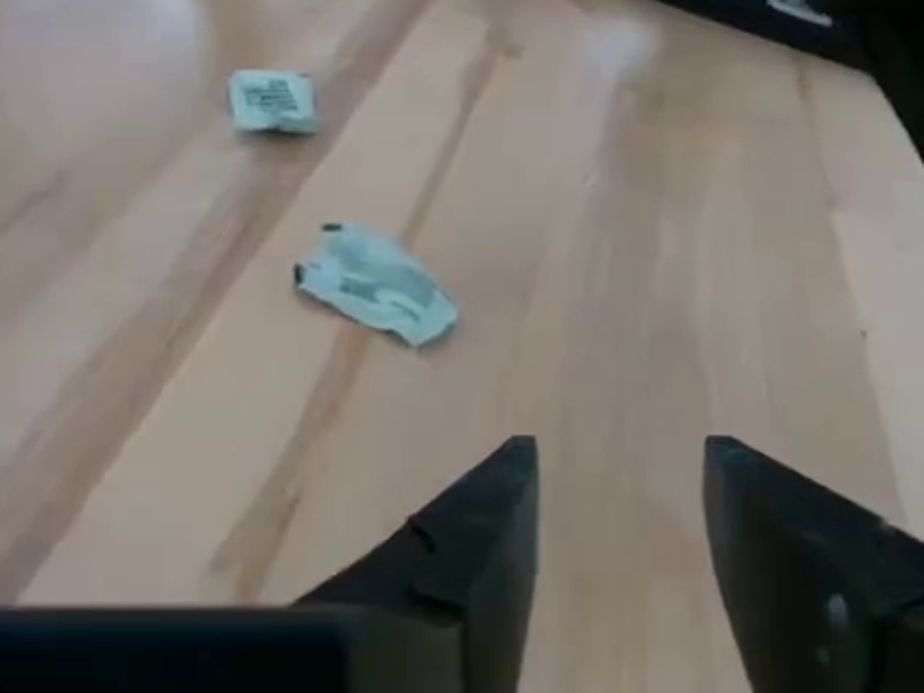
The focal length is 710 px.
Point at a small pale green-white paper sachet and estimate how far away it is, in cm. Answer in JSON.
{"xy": [359, 274], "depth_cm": 23.4}
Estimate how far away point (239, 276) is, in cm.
22.7
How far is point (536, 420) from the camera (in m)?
0.22
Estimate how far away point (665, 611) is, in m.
0.19
